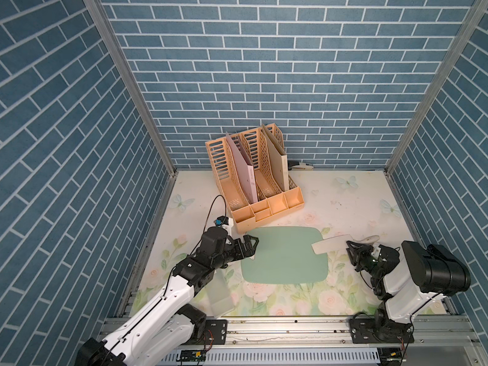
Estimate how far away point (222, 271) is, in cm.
87.9
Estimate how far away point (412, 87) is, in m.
0.931
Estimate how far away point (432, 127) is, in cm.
95.3
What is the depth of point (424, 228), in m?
1.007
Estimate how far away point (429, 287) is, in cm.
49.2
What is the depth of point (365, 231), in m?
1.021
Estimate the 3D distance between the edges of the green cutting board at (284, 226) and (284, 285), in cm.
24.8
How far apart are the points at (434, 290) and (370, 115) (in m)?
0.761
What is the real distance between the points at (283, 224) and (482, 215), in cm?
68.9
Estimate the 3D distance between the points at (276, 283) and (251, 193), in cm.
36.3
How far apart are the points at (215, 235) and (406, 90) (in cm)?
94.3
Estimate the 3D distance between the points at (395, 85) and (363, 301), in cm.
84.7
